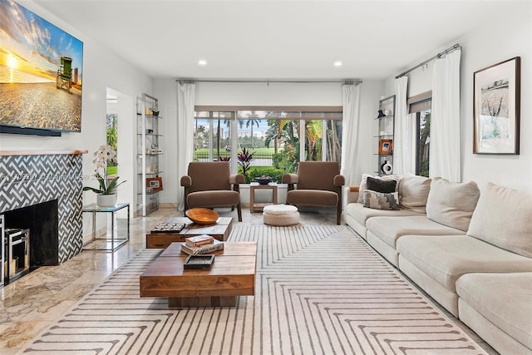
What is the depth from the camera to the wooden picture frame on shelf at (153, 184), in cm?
651.4
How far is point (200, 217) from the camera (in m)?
3.980
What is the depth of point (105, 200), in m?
4.137
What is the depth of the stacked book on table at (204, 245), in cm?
290.5
